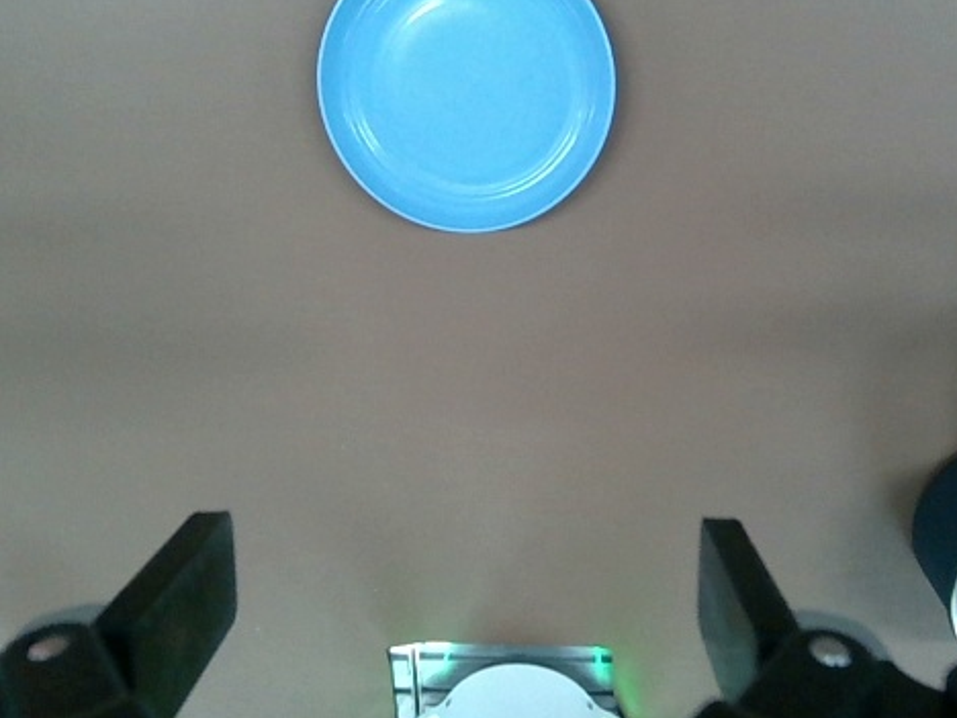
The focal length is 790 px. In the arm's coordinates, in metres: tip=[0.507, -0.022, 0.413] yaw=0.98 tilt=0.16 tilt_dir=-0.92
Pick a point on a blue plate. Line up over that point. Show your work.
Blue plate: pixel (465, 66)
Going straight down, the gripper lands at: (534, 179)
Error right in the picture ≈ -0.047 m
Error up in the picture ≈ 0.077 m
Picture right, in the arm's axes = (cos(yaw), sin(yaw)) = (cos(0.98), sin(0.98)) = (0.557, 0.830)
Picture up, in the arm's axes = (-sin(yaw), cos(yaw)) = (-0.830, 0.557)
Move = error right * picture right + error up * picture up = -0.047 * (0.557, 0.830) + 0.077 * (-0.830, 0.557) = (-0.090, 0.004) m
Goal = tip + move = (0.507, -0.022) + (-0.090, 0.004) = (0.417, -0.018) m
Length of the move = sqrt((-0.090)^2 + 0.004^2) = 0.090 m
Lined up to begin with (within 0.02 m)? 0.090 >= 0.02, so no
